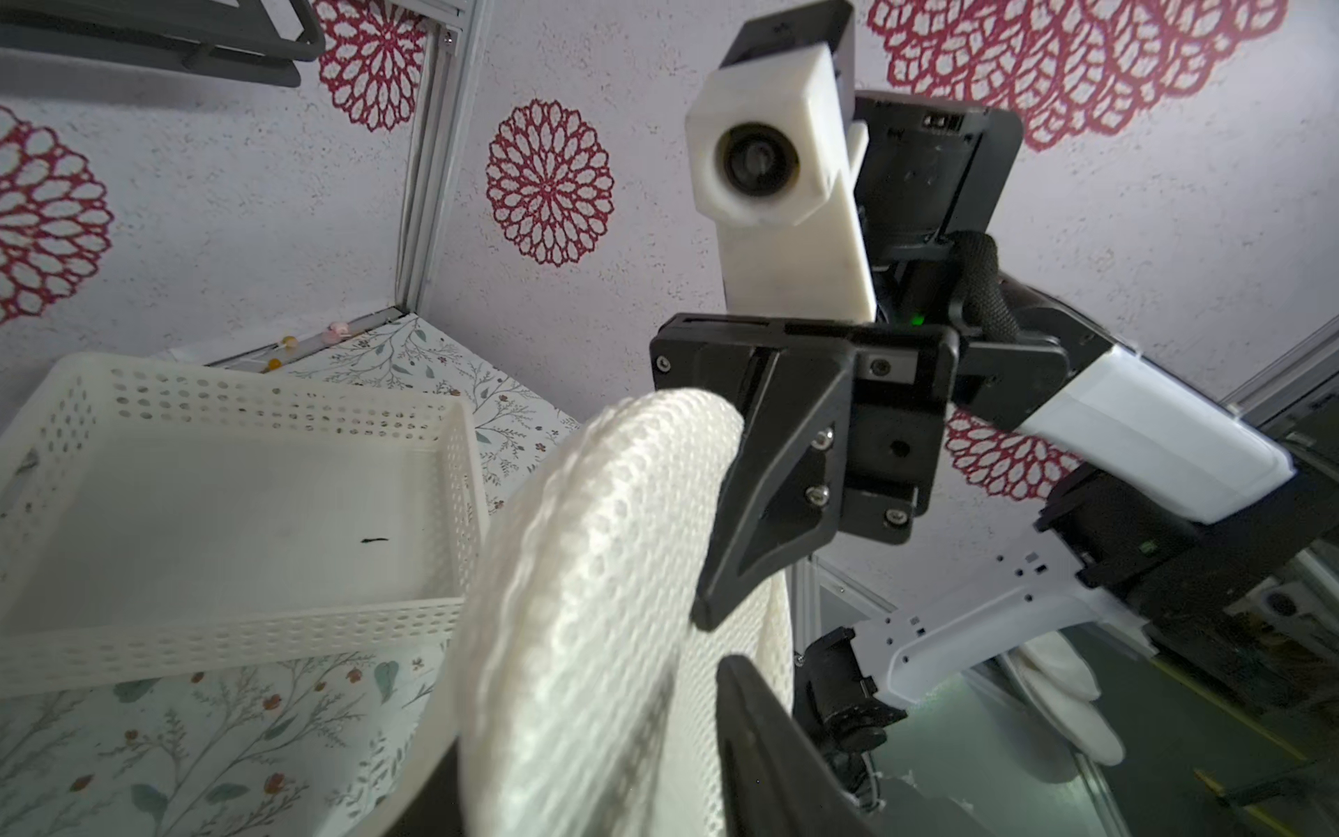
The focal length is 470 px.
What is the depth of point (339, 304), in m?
0.707
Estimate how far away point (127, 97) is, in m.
0.386
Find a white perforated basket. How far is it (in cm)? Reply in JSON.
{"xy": [234, 518], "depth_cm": 43.2}
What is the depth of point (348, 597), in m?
0.428
